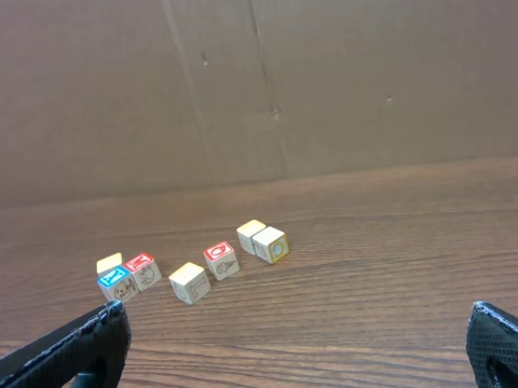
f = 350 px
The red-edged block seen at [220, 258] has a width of 34 millimetres.
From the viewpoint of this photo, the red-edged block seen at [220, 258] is 414 millimetres away.
